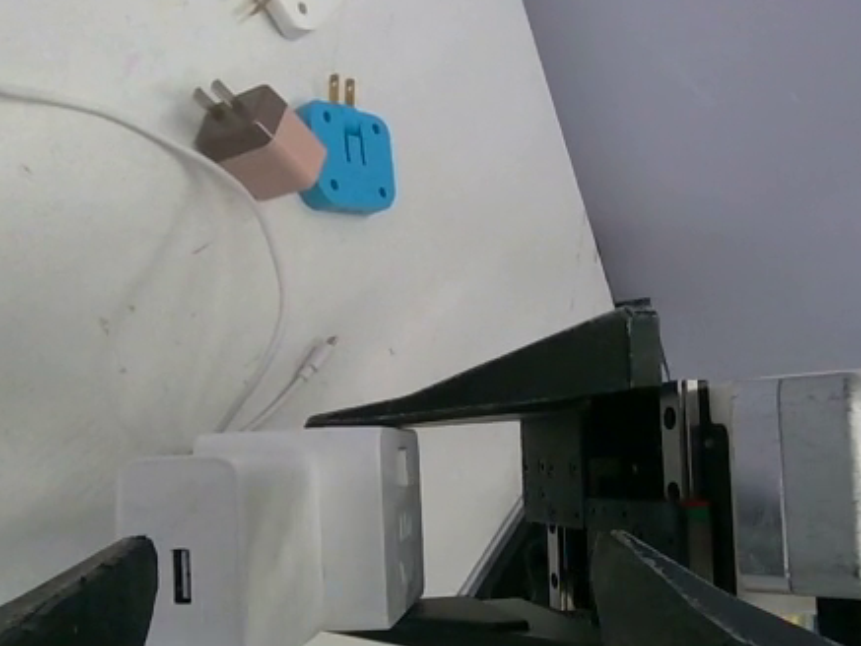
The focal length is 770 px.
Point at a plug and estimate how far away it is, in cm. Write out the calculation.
Pixel: (255, 136)
Opposite edges: (197, 88), (313, 184)
Size in pixels = sqrt((313 - 197)^2 + (184 - 88)^2) = 151 px
Actual size ≈ 6.5 cm
Depth = focal length * actual size / size in pixels = 770 * 6.5 / 151 = 33.1 cm
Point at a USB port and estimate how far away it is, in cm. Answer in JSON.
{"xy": [180, 554], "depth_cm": 16.7}
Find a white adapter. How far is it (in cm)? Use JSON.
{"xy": [284, 534], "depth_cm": 19.4}
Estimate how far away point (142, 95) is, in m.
0.334
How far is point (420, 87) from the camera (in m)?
0.495
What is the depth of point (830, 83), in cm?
58.9
